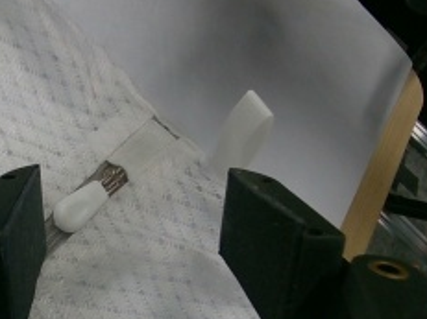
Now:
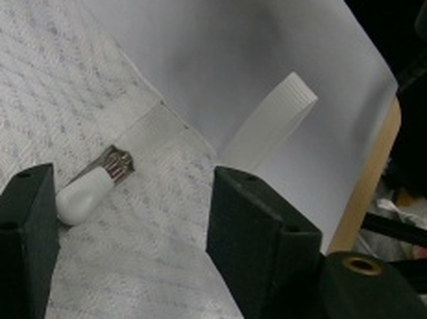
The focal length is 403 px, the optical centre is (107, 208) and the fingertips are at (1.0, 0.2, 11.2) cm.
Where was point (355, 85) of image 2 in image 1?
[366, 67]
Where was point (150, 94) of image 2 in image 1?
[142, 110]
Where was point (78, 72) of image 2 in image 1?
[78, 95]
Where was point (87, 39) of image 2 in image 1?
[84, 63]
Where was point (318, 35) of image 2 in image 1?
[322, 25]
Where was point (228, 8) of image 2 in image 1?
[227, 10]
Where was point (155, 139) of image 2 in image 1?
[146, 152]
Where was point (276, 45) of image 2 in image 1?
[278, 39]
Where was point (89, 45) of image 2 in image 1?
[86, 68]
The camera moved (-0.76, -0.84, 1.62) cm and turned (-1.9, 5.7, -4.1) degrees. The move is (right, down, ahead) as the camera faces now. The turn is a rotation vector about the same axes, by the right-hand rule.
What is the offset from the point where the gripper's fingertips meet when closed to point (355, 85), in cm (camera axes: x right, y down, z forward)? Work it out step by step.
Match in image 1: (366, 67)
Lens distortion: small
Corrected for the turn = (366, 67) rotated by (1.9, -5.7, 4.1) degrees = (324, 77)
Shift in x = 324 - 355 = -31 px
Pixels from centre = 324 - 107 = 217 px
Depth = (focal length * move right - pixels from centre * move ahead) / shift = (403 * (-0.76) - 217 * 1.62) / (-31) = (-306.28 - 351.54) / (-31) = -657.82 / (-31) = 21.2 cm
Right of the camera ≈ 13.2 cm
Down from the camera ≈ -6.6 cm
Offset = (right, down, depth) - fingertips = (13.2, -6.6, 21.2) - (1.0, 0.2, 11.2) = (12.2, -6.8, 10.0) cm
Between the fingers? no
